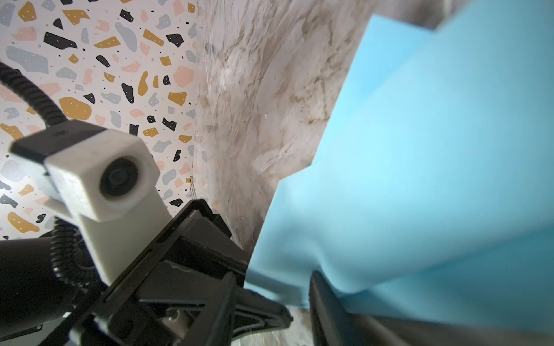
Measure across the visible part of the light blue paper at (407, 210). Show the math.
Actual span ≈ 7.1 cm
Edge pixels: (397, 316), (424, 47)
Span in pixels = sqrt((424 - 397)^2 + (316 - 47)^2) = 270 px
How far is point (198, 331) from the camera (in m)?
0.06
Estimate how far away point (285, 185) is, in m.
0.10
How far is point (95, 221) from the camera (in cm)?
9.4
